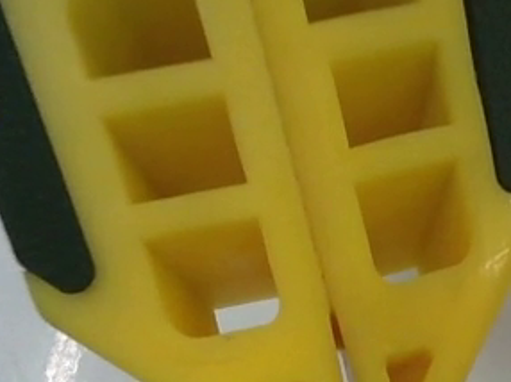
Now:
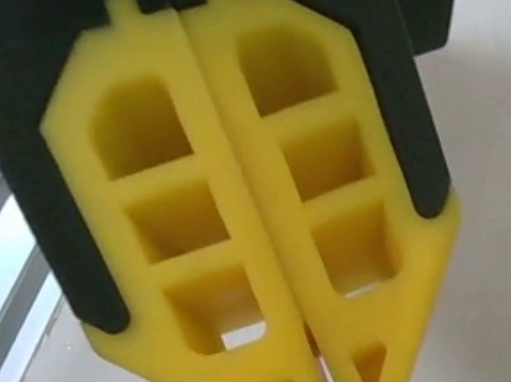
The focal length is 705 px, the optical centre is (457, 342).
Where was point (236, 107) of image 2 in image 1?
moved
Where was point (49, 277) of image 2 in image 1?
out of view
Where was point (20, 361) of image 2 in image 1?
out of view
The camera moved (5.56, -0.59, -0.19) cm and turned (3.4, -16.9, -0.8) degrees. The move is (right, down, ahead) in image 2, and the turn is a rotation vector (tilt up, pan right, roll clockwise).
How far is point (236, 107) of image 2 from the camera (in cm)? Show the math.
Match in image 1: it moved, so can't triangulate
Estimated depth ≈ 8.6 cm
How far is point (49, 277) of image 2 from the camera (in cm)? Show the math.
Match in image 1: out of view, so can't triangulate
Estimated depth ≈ 24.0 cm
